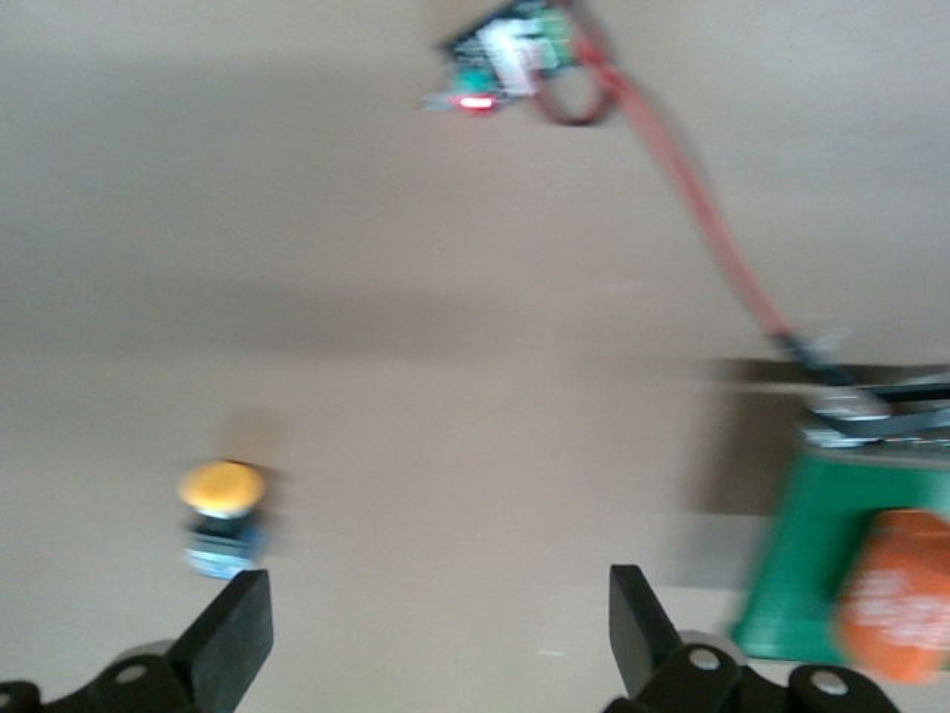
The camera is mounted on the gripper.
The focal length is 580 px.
The side-to-side move that centers the gripper on the orange can is 23.0 centimetres right.
In the pointing direction, the distance still to close between the jaws and the orange can is 13.3 centimetres.
The up/down offset of the orange can from the tool axis, in the tool frame, is 8.6 centimetres down.
